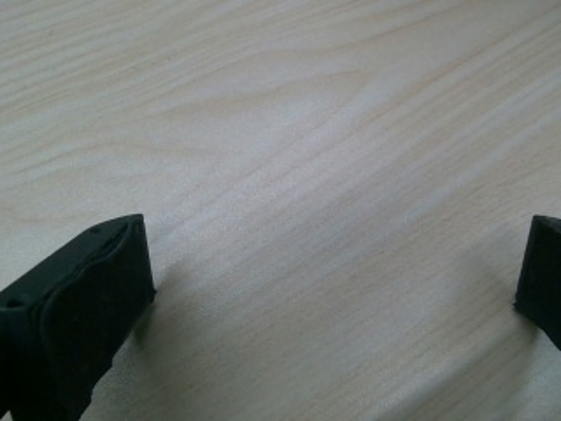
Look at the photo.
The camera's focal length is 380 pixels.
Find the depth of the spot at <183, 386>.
Around 0.089 m

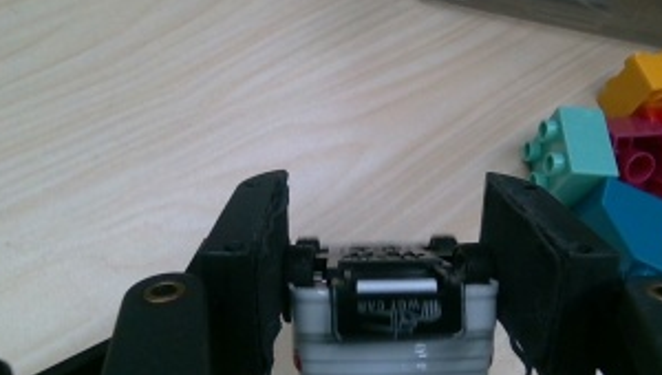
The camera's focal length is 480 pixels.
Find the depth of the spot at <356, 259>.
Around 0.092 m

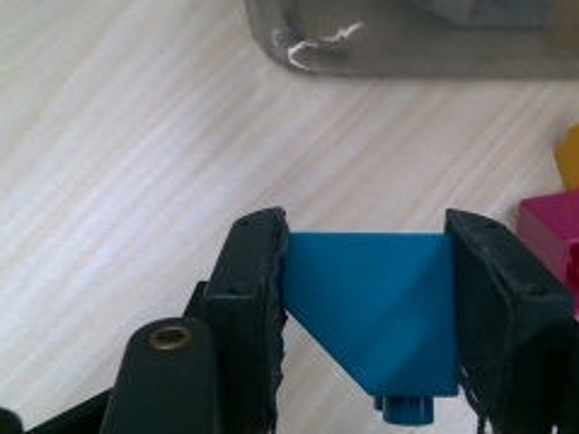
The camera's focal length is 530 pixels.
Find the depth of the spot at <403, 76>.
Around 0.199 m

